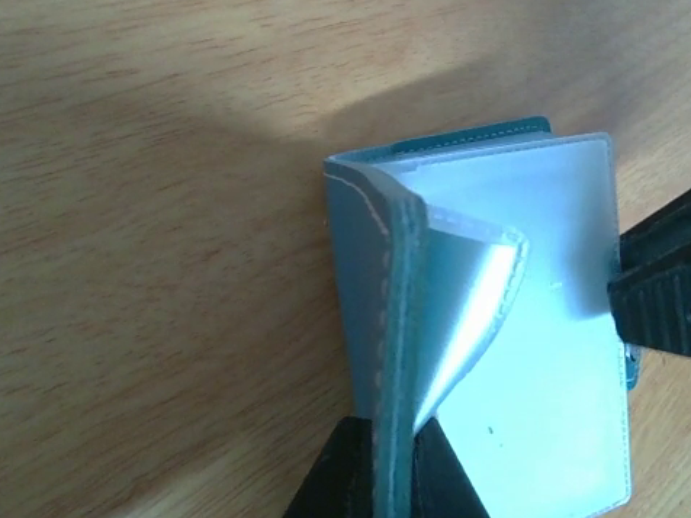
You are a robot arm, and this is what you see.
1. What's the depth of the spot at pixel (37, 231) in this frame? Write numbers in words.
Ten centimetres.
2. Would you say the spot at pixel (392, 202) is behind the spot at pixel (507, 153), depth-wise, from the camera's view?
No.
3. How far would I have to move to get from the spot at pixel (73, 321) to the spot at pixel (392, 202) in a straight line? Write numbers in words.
Six centimetres.
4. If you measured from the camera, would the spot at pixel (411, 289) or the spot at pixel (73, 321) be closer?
The spot at pixel (411, 289).
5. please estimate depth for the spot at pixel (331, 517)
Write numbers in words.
Six centimetres.
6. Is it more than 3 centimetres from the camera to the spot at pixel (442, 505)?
Yes.
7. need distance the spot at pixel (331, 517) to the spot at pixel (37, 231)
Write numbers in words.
Seven centimetres.
